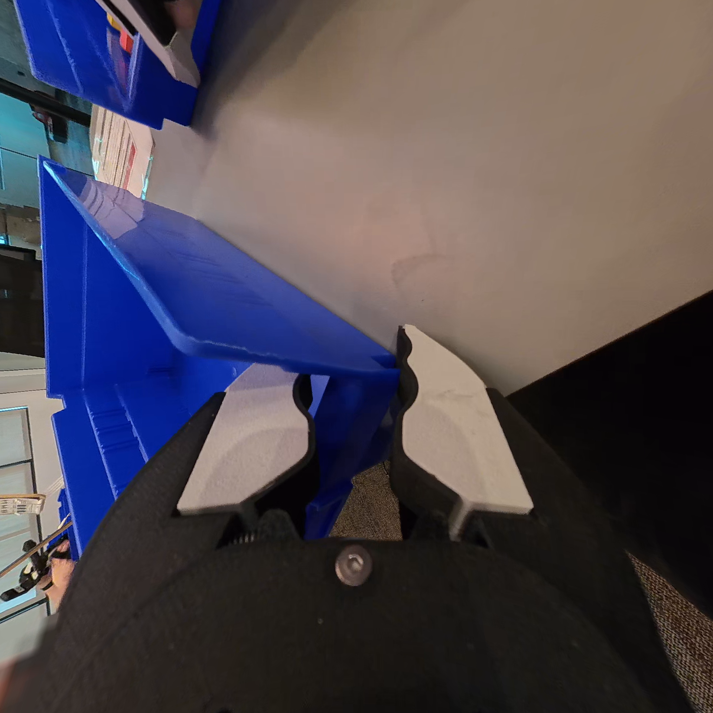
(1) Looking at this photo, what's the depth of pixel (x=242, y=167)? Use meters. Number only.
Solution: 0.229
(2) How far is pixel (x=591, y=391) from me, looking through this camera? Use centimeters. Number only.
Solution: 10.7
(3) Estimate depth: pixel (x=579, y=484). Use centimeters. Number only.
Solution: 6.5
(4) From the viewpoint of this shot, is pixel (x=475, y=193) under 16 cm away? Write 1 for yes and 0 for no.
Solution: 1
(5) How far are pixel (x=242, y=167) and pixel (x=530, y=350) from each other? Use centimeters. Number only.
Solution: 24.0
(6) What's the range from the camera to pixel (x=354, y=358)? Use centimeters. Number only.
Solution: 10.6
